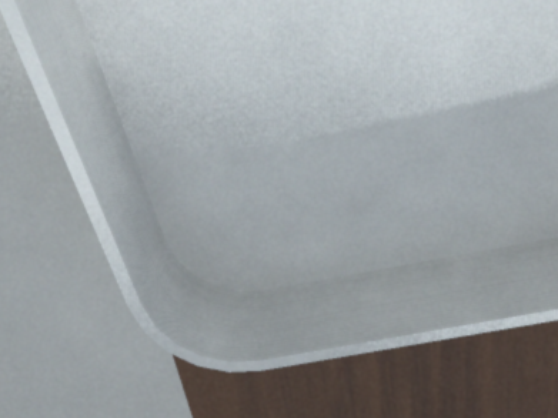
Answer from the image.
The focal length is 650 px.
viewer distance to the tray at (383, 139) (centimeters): 24
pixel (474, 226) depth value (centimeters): 25
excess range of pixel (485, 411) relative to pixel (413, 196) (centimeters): 6
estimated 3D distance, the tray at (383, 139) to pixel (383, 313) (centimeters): 6
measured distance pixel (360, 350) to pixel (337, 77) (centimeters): 10
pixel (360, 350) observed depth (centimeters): 23
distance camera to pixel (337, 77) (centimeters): 23
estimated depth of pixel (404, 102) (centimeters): 23
